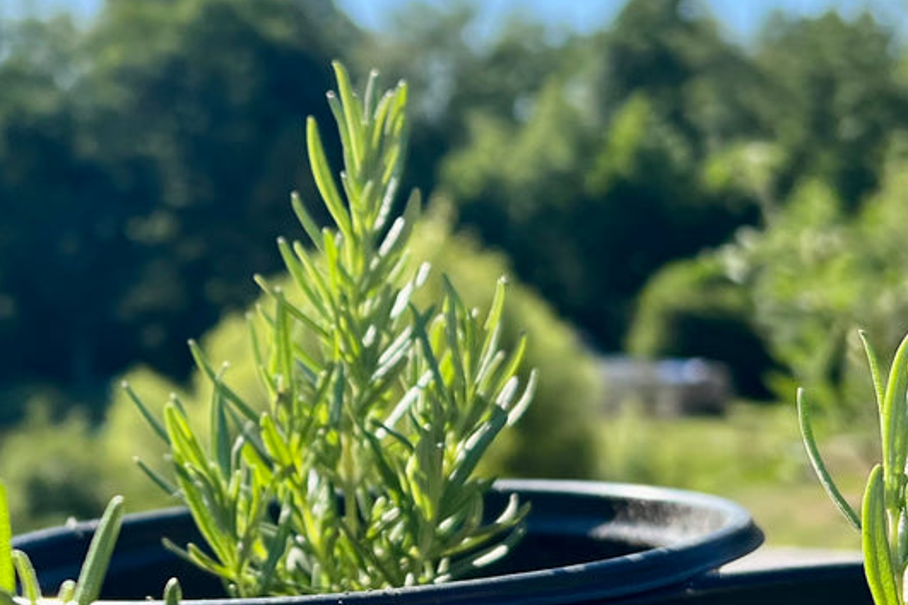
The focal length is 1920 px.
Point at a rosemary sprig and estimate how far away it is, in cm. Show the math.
Location: (351, 399)
Edges: (320, 590), (399, 88)
Apparent span = sqrt((399 - 320)**2 + (590 - 88)**2) = 508 px
Real span ~ 12.0 cm
Distance from the camera = focal length * real span / apparent span = 1920 * 12.0 / 508 = 45.4 cm
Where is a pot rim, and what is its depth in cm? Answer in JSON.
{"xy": [430, 599], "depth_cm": 36.9}
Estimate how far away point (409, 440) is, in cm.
43.9
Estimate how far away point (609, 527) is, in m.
0.50
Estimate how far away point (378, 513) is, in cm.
45.1
